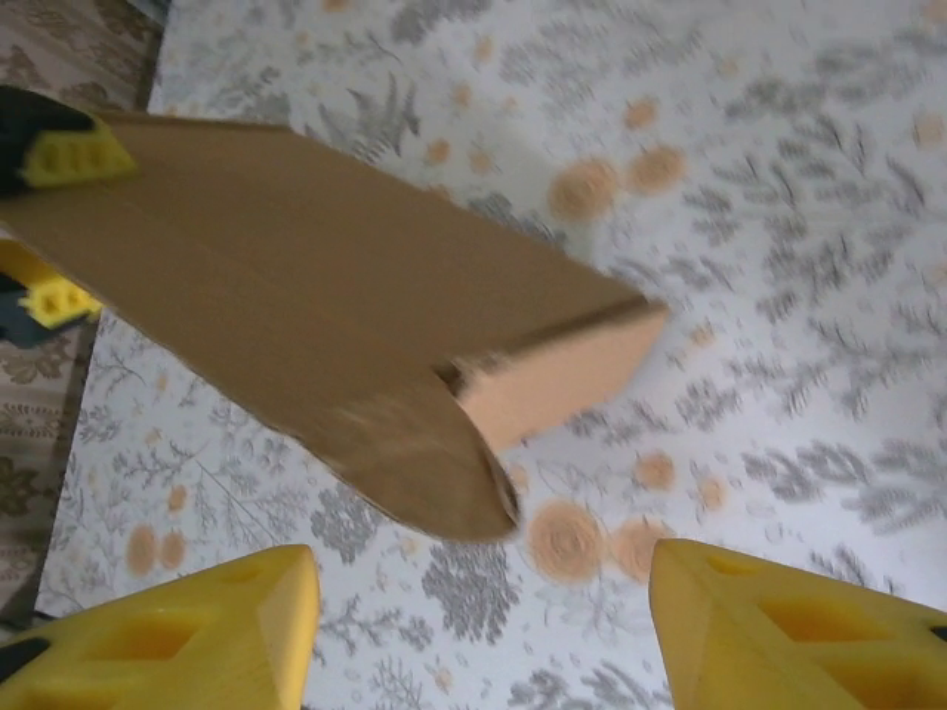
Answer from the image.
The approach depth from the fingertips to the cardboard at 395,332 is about 8.1 cm.
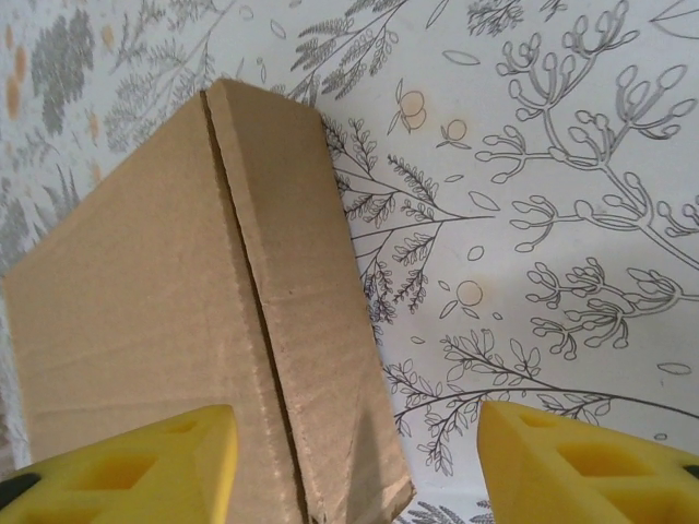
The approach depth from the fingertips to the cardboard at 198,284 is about 6.1 cm.
